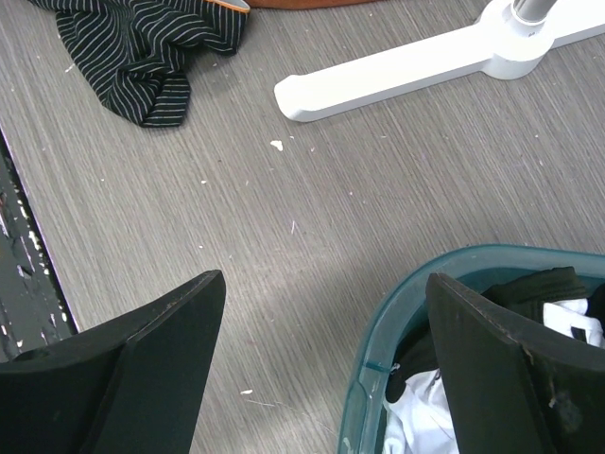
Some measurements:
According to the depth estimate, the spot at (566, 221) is 29.7 cm from the camera.
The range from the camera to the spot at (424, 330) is 23.4 cm.
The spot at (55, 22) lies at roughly 34.2 cm from the camera.
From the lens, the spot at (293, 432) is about 29.1 cm away.
